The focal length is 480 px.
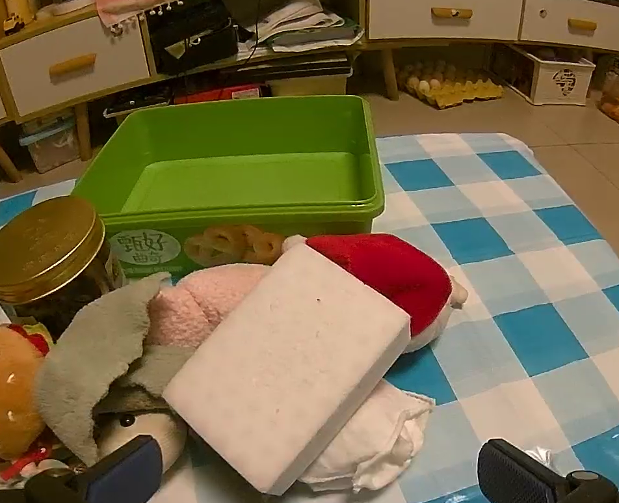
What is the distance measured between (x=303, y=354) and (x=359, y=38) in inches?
43.67

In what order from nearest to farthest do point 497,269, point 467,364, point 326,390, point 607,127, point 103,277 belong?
point 326,390
point 103,277
point 467,364
point 497,269
point 607,127

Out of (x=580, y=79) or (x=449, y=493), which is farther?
(x=580, y=79)

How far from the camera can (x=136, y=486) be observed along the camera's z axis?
0.103 m

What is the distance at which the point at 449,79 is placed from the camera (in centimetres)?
136.8

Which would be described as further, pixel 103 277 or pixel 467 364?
pixel 467 364

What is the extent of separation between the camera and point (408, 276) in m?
0.249

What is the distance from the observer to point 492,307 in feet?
1.075

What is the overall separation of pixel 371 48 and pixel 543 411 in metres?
1.106

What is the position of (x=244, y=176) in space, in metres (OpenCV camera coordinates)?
(-0.064, -0.075, 0.477)

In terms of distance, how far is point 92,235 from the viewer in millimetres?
251

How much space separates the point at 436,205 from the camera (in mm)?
425

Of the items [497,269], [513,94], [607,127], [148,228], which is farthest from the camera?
[513,94]

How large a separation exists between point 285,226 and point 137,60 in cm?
93.7

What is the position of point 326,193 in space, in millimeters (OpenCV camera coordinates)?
(15, -53, 445)

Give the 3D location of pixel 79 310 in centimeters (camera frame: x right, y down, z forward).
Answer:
(-13.2, 3.0, 25.4)

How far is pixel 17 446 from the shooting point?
0.649 feet

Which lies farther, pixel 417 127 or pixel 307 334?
pixel 417 127

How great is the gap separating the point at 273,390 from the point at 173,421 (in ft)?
0.245

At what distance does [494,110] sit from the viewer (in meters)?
1.302

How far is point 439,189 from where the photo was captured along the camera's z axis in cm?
44.6

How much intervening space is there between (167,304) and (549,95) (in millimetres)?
1460

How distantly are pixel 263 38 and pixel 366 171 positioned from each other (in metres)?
0.853
